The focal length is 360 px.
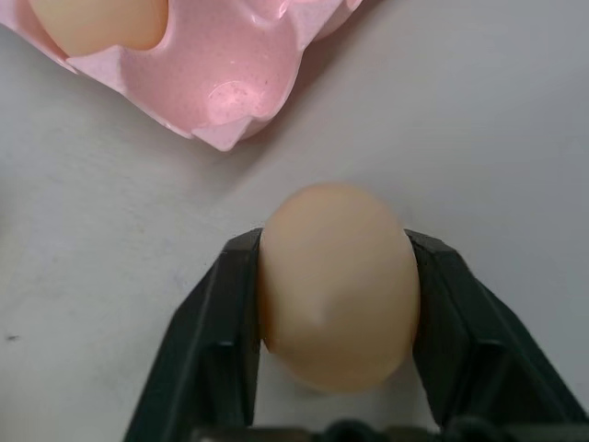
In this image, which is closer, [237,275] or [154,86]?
[237,275]

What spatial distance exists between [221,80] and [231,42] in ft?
0.039

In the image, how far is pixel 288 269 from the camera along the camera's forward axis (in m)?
0.077

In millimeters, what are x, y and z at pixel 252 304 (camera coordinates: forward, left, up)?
(75, 9, -17)

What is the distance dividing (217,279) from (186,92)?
2.62 inches

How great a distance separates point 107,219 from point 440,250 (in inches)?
3.74

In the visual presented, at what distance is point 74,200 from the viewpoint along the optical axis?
11.3cm

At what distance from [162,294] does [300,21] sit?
0.280 feet

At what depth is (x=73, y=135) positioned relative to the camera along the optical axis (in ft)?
0.396

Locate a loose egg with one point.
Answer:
(335, 286)

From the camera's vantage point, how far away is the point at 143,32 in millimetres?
107

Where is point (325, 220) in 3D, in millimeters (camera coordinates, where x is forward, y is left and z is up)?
(79, -7, 1)

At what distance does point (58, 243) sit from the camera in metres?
0.109

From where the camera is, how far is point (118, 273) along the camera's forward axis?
0.344 ft

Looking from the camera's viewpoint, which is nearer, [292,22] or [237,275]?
[237,275]

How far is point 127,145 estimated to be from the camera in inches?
4.69

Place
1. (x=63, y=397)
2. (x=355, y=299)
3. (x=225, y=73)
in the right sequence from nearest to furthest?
1. (x=355, y=299)
2. (x=63, y=397)
3. (x=225, y=73)

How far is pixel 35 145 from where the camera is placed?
120 millimetres
